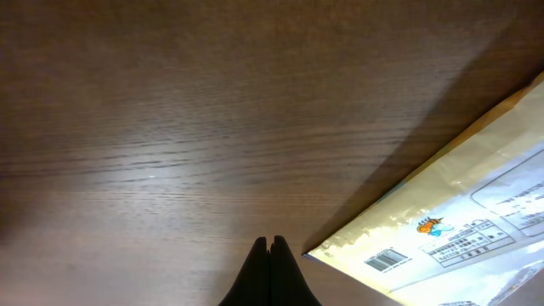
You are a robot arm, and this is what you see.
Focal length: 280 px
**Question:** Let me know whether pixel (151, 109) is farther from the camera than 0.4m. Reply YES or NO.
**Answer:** NO

